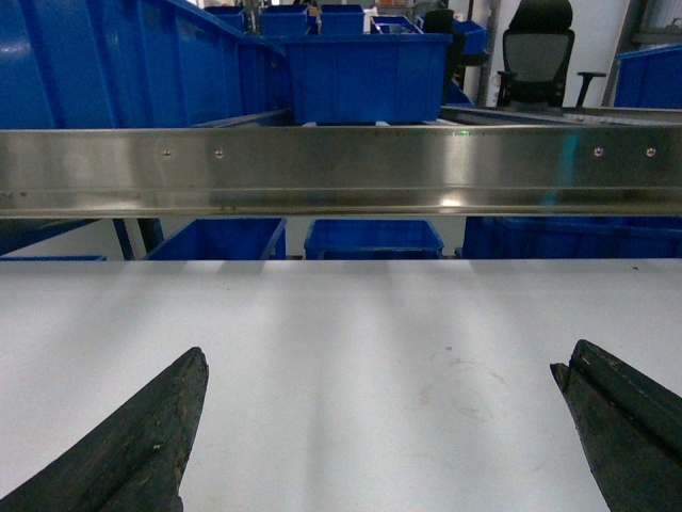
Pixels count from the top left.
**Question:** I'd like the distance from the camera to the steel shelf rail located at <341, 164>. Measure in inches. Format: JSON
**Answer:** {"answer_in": 18.7}

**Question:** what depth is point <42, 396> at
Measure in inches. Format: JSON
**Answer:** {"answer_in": 14.6}

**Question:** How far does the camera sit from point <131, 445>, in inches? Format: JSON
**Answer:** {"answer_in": 2.7}

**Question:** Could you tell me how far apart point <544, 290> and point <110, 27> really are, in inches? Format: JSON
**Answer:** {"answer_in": 21.7}

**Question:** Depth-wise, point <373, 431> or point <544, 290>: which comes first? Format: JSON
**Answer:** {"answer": "point <373, 431>"}

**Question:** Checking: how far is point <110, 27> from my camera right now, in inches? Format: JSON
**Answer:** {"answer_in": 16.9}

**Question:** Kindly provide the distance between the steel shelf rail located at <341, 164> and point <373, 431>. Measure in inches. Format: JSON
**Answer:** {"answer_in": 11.0}

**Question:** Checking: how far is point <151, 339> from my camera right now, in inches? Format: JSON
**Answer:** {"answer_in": 17.1}

